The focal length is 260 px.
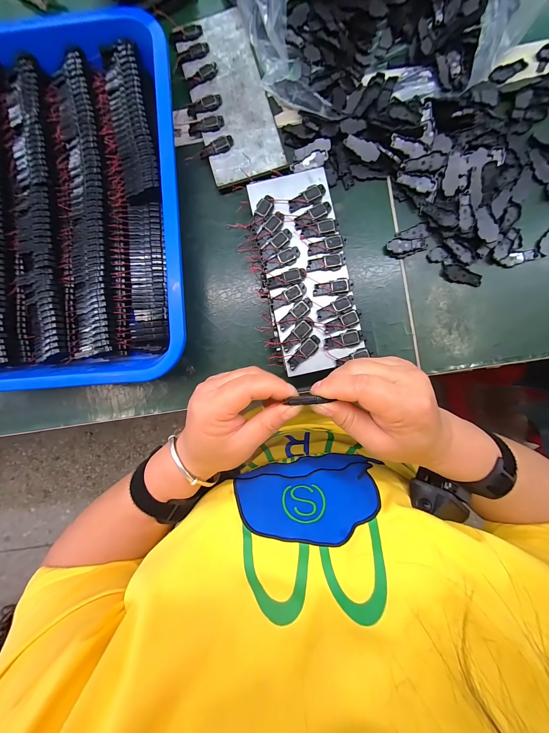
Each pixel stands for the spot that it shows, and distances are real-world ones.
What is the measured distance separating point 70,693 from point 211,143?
0.45 metres

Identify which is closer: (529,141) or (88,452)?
(529,141)

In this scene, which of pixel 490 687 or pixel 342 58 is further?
pixel 342 58

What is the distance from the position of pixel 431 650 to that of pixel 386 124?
16.88 inches

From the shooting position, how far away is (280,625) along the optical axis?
162mm

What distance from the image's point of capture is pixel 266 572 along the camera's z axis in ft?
0.61

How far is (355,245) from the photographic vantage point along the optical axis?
10.98 inches

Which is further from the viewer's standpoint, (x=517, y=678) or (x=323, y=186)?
(x=323, y=186)

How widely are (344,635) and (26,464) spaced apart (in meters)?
1.48

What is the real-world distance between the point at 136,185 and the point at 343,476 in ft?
1.14

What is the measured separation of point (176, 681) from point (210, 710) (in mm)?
21

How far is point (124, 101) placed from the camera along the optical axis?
257 mm

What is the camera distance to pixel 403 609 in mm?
166

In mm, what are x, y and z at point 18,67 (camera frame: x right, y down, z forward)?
(-269, -314, 268)

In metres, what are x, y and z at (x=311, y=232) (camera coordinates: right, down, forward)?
(0.037, -0.132, 0.251)

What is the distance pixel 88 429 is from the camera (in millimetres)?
1086

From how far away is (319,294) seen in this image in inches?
9.95

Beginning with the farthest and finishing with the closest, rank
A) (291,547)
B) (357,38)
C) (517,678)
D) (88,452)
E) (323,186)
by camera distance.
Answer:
(88,452) → (357,38) → (323,186) → (291,547) → (517,678)

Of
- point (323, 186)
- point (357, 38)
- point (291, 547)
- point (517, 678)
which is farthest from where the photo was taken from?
point (357, 38)

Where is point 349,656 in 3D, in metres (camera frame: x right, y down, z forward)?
(0.044, 0.170, 0.149)

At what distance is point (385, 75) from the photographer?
27.3cm

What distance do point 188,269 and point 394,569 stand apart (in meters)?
0.33

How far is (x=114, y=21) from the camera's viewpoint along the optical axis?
9.89 inches
